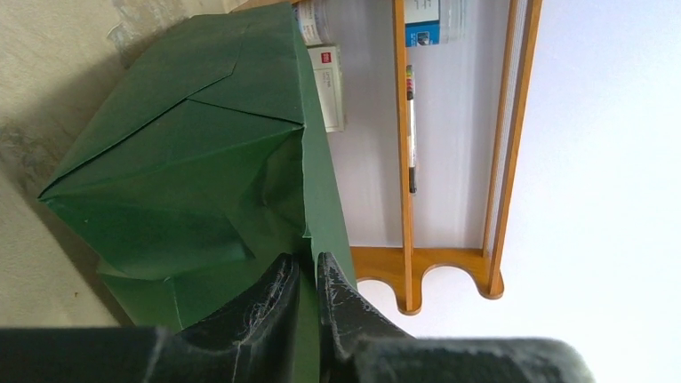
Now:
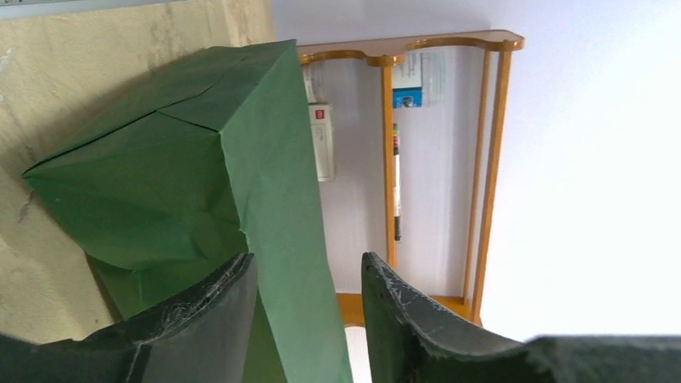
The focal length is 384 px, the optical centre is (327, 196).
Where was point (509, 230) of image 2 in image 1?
[534, 179]
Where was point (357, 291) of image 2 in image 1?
[370, 243]
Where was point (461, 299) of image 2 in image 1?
[481, 251]
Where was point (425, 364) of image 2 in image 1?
on the gripper
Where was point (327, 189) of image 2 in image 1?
[337, 140]
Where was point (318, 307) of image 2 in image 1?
hidden
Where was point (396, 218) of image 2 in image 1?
[411, 169]
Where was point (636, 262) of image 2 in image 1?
[672, 210]
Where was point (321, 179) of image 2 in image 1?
[329, 129]
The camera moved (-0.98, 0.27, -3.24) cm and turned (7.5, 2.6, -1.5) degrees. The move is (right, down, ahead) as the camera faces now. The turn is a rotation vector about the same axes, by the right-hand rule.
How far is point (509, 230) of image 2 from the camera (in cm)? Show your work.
In image 1: (534, 179)
Lens distortion: small
Corrected for the turn = (534, 179) rotated by (-7.5, -2.6, 1.5) degrees = (512, 234)
Disparity in y = 234 - 230 = 4 px, too small to triangulate
Depth by eye ~ 65.4 cm
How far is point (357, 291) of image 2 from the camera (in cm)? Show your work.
In image 1: (370, 243)
Lens distortion: small
Corrected for the turn = (370, 243) rotated by (-7.5, -2.6, 1.5) degrees = (351, 296)
Disparity in x = 351 - 357 = -6 px, too small to triangulate
Depth by eye ~ 77.8 cm
